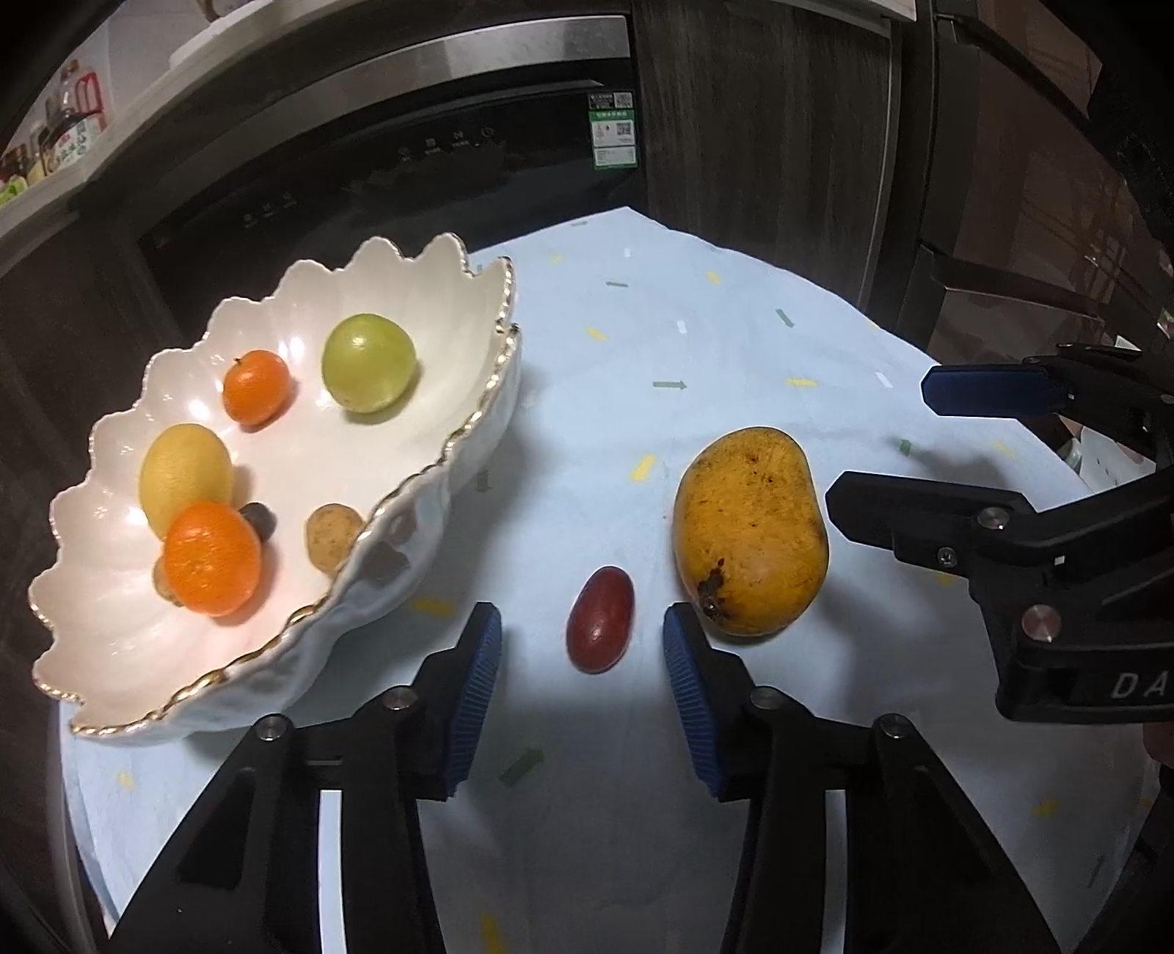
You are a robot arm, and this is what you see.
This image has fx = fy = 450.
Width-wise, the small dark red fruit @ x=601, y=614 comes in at 18 mm.
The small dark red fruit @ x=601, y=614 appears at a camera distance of 127 mm.
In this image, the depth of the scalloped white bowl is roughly 194 mm.
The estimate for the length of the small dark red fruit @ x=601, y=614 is 33 mm.
